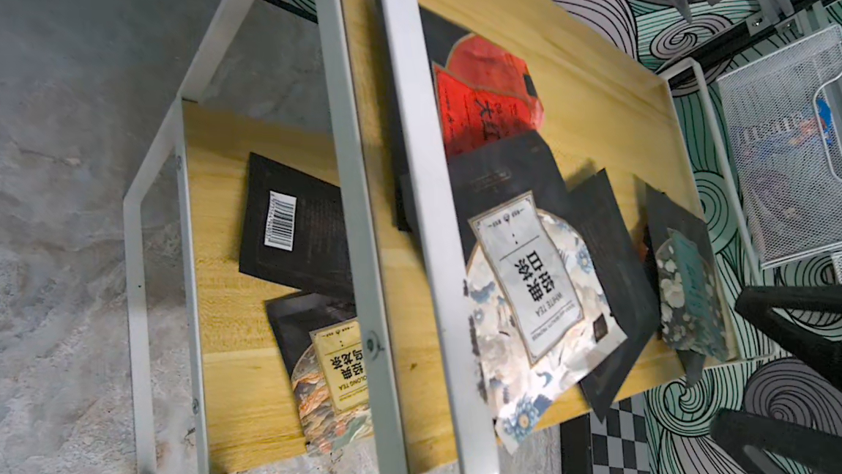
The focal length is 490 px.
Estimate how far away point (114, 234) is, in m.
0.382
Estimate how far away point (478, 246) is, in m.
0.157
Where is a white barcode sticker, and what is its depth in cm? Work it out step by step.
Location: (283, 203)
Endpoints: (277, 248), (284, 194)
Span in pixels = √((284 - 277)² + (248 - 194)²) = 54 px
Physical span ≈ 3.3 cm
Distance from the camera = focal length · physical span / span in pixels = 490 · 3.3 / 54 = 29.9 cm
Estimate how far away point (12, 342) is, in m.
0.326
